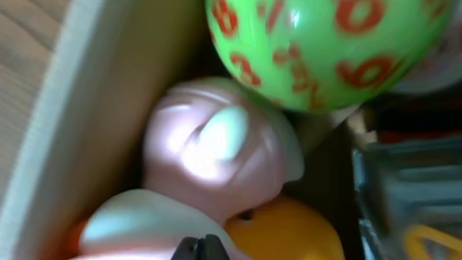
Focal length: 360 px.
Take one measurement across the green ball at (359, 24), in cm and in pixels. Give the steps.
Actual size ≈ 5.9 cm
Edge pixels: (209, 24), (446, 24)
Apparent size = 446 - 209 = 237 px
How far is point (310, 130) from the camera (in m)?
0.147
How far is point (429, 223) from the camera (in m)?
0.084
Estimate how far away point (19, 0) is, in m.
0.180
